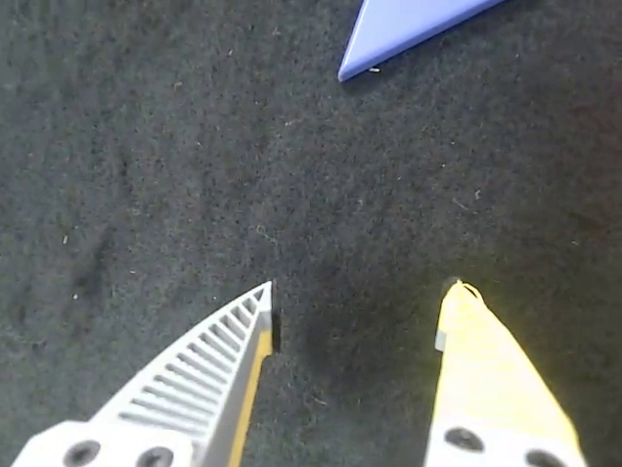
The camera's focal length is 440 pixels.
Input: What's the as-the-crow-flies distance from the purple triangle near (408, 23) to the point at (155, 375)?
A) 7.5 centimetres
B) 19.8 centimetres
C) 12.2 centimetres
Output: C
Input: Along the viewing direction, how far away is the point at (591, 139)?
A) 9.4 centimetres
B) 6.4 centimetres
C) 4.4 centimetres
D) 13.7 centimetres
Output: D
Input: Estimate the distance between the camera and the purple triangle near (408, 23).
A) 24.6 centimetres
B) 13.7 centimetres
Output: B
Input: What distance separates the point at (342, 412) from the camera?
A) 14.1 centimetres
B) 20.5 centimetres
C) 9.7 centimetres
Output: A
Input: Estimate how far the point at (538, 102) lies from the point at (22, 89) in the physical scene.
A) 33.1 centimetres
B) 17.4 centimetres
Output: B
